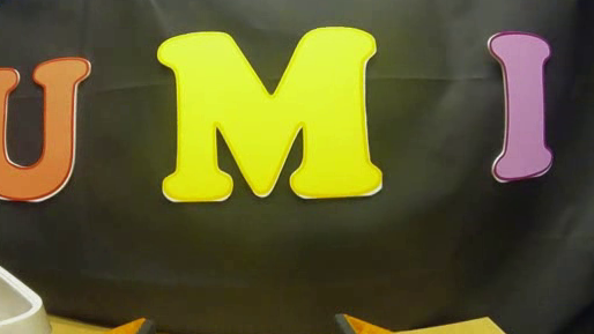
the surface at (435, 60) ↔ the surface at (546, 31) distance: 30.5 centimeters
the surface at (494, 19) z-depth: 61.1 centimeters
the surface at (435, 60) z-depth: 61.8 centimeters
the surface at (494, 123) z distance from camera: 62.7 centimeters
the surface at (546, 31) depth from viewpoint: 61.0 centimeters
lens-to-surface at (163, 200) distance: 61.7 centimeters
